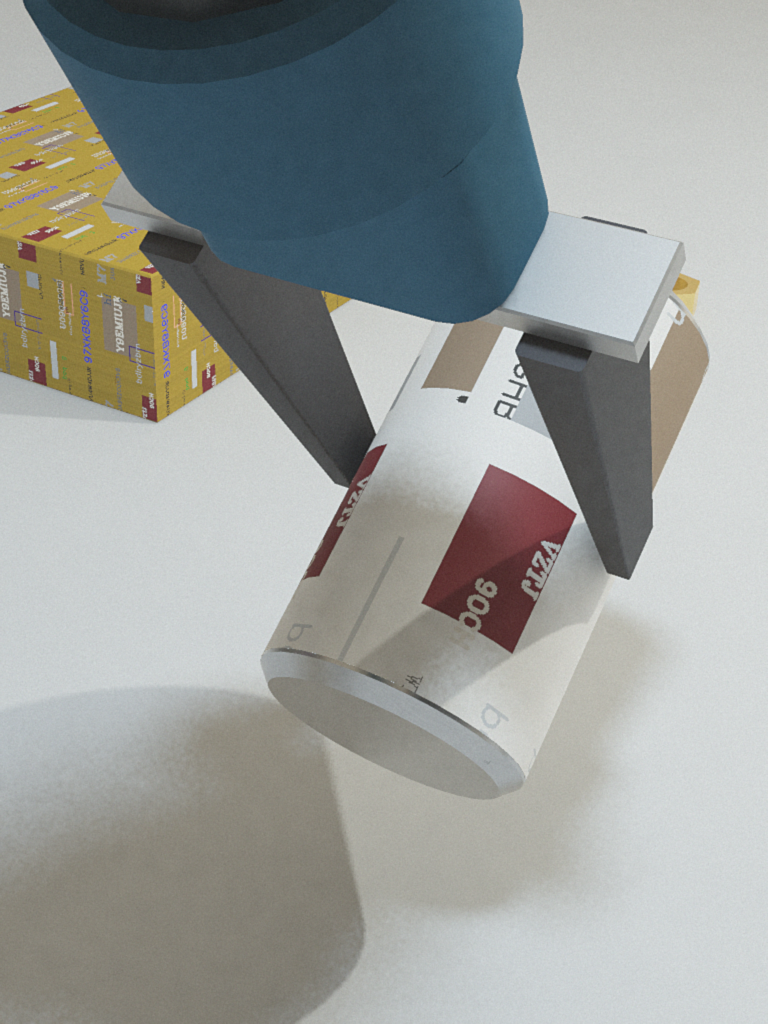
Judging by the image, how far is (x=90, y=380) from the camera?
612 millimetres

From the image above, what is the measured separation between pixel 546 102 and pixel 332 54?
0.785 meters

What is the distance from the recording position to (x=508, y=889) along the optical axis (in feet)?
1.318

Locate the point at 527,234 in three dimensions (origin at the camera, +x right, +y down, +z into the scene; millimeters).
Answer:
(24, -47, 273)

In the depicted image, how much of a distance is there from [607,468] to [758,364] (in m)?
0.375

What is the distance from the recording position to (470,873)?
0.406 metres

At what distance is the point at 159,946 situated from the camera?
38.2cm

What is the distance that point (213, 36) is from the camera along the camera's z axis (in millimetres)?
210

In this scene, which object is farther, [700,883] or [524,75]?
[524,75]

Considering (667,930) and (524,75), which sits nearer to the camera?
(667,930)

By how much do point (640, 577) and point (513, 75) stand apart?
30.3cm

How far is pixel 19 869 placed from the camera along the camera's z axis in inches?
15.83

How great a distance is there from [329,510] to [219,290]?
0.245 metres

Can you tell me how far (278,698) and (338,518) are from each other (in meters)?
0.045

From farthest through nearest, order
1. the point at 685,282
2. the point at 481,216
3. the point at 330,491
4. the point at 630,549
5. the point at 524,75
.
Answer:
the point at 524,75 > the point at 685,282 > the point at 330,491 > the point at 630,549 > the point at 481,216

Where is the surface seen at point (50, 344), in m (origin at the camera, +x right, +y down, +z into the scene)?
(-0.126, -0.063, 0.614)

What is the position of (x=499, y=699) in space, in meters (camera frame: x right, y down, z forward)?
(0.025, 0.040, 0.345)

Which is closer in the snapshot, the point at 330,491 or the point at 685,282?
the point at 330,491

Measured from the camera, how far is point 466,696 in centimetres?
34.1

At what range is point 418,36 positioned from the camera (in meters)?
0.215

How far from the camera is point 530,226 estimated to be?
10.74 inches

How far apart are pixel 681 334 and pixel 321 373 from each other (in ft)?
0.282

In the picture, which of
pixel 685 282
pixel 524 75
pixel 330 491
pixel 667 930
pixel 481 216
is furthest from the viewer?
pixel 524 75
